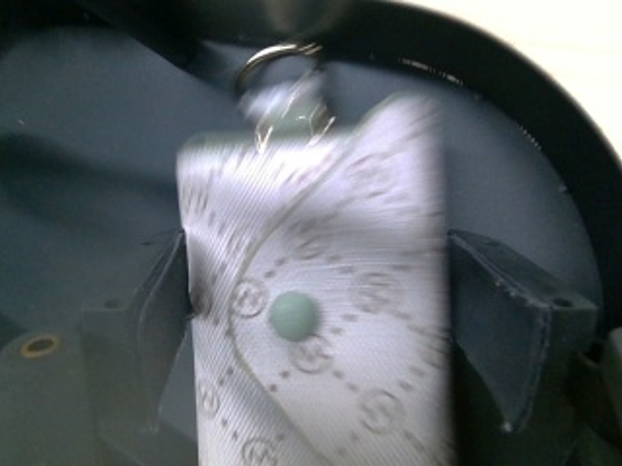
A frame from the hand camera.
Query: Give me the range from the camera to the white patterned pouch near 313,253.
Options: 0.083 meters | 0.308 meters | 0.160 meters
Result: 0.083 meters
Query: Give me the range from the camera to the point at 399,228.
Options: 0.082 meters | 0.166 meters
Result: 0.082 meters
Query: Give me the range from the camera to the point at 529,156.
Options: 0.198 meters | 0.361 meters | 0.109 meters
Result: 0.109 meters
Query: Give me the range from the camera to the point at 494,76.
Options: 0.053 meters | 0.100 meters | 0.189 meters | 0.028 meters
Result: 0.100 meters
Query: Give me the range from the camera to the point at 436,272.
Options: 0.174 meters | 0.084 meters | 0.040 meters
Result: 0.084 meters
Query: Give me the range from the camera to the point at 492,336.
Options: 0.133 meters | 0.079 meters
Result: 0.079 meters
